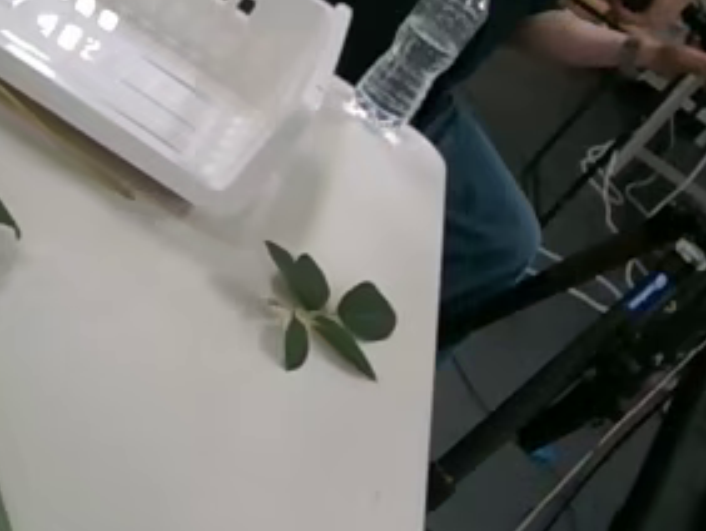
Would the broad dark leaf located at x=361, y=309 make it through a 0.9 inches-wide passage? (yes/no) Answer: No
